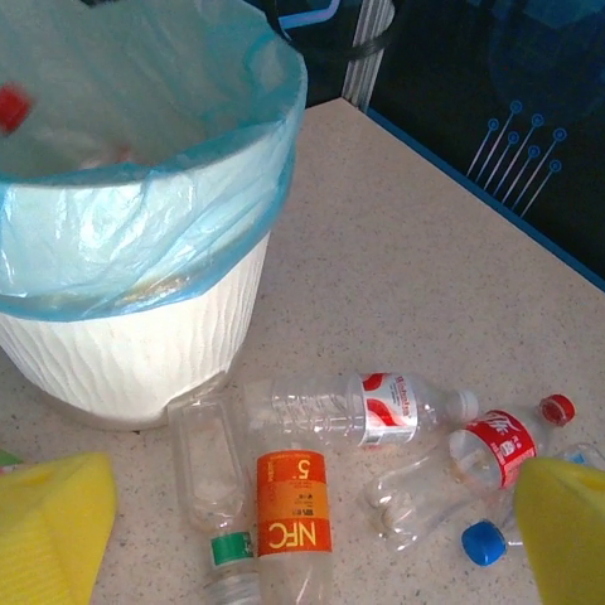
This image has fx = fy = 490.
Which side of the image centre is crowded by the bin seen at x=129, y=354, right or left?
[A] left [B] right
Answer: A
If the camera wanted to lean toward the bin seen at x=129, y=354, which way would it lean, left or right?
[A] left [B] right
Answer: A
